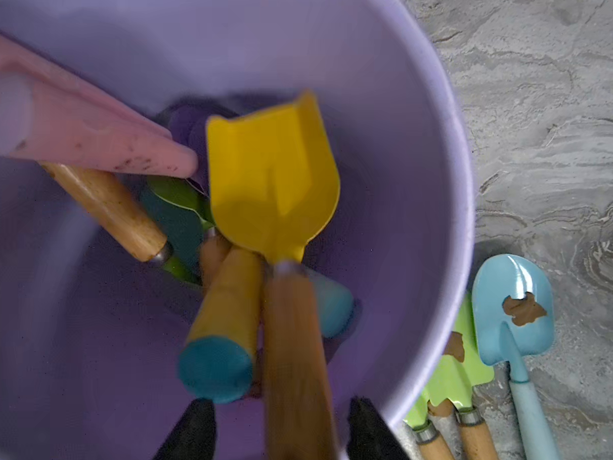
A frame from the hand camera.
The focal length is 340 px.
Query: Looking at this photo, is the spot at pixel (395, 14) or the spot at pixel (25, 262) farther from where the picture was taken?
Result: The spot at pixel (25, 262)
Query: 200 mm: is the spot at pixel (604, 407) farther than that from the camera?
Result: Yep
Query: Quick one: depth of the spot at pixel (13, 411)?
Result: 111 mm
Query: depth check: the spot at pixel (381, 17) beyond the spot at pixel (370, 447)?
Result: Yep
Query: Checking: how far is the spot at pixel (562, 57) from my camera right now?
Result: 337 mm
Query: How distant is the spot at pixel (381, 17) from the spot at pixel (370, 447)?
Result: 131 mm
